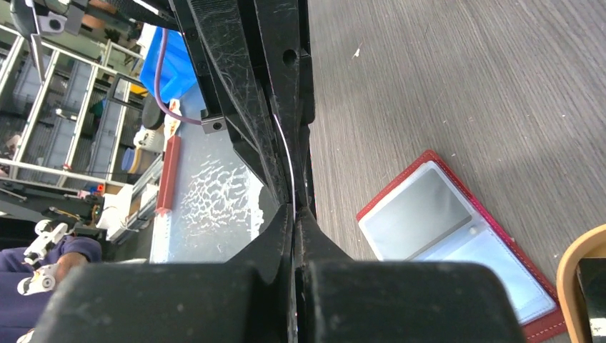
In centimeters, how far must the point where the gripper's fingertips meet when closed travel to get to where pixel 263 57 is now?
8.1

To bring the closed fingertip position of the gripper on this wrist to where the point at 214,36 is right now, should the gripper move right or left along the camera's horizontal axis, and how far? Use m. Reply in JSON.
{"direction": "left", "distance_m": 0.038}

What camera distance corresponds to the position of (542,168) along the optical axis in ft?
0.718

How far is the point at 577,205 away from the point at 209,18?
0.249 m

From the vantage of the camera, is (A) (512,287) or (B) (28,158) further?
(B) (28,158)

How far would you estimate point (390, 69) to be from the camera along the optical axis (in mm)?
348

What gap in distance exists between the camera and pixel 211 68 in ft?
0.557

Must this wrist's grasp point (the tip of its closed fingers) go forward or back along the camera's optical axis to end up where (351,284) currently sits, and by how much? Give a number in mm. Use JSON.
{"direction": "back", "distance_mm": 116}

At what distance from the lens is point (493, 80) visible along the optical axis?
259mm

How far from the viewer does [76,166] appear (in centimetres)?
348.2

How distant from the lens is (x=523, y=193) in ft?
0.735

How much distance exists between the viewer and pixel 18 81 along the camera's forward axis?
11.129 feet

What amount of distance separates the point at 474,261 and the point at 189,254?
0.524 meters

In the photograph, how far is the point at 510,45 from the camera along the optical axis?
0.256 metres

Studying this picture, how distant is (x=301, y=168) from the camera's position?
0.513 feet

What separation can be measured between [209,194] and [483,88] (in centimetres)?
49.9

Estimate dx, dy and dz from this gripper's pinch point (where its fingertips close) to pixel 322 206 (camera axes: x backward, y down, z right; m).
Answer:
(-0.226, 0.019, 0.031)

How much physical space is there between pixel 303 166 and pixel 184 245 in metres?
0.564

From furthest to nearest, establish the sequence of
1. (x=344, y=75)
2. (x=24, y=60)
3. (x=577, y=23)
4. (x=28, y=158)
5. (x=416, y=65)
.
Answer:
(x=24, y=60) > (x=28, y=158) > (x=344, y=75) > (x=416, y=65) > (x=577, y=23)

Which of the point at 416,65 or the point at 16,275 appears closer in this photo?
the point at 416,65

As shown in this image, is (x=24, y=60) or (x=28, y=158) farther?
(x=24, y=60)

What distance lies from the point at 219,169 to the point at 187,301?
590 mm

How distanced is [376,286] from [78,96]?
475.2 cm

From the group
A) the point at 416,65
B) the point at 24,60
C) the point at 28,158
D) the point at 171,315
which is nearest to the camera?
the point at 171,315

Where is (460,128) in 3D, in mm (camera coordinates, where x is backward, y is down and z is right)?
(-271, -42, 142)

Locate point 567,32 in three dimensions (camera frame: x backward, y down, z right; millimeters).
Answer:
(-228, -106, 199)

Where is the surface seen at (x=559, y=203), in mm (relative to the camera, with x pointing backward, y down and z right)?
(-207, 19, 176)
